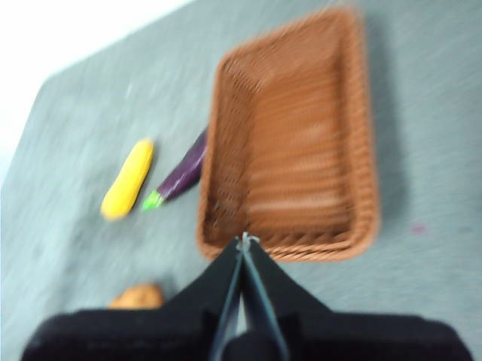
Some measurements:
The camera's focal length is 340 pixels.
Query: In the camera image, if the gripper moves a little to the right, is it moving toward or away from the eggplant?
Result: Away from.
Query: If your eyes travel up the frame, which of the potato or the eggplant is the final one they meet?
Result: The eggplant.
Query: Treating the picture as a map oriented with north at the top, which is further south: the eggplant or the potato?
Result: The potato.
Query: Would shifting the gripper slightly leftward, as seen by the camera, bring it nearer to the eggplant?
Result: Yes.
